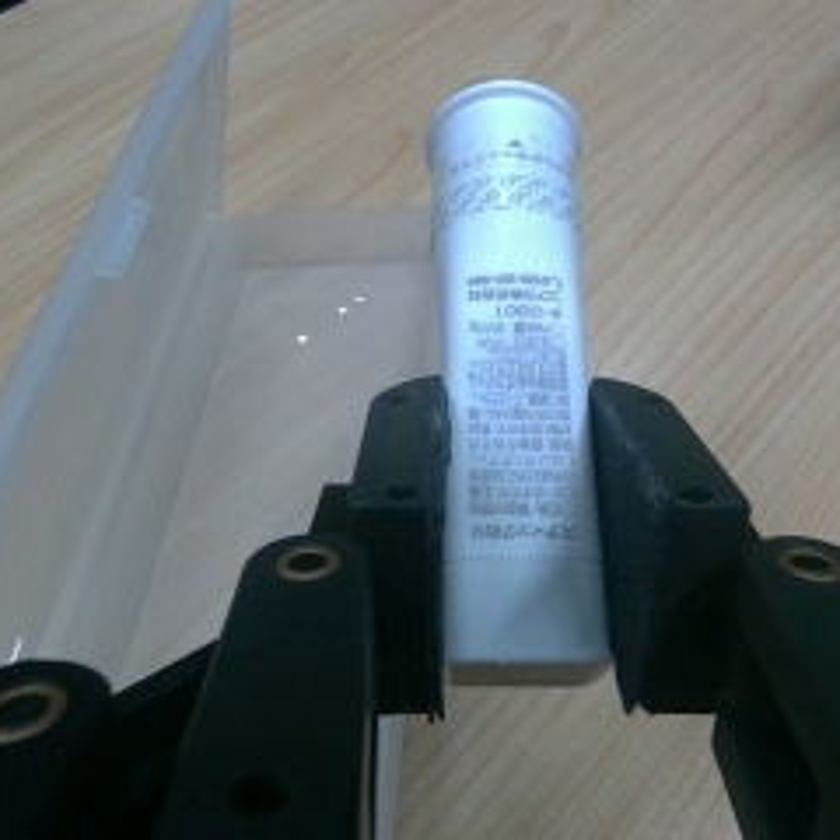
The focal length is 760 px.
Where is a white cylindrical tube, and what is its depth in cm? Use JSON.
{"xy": [523, 575], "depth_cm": 9.2}
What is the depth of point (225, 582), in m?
0.18
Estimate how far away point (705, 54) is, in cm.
29.0
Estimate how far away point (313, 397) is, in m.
0.21
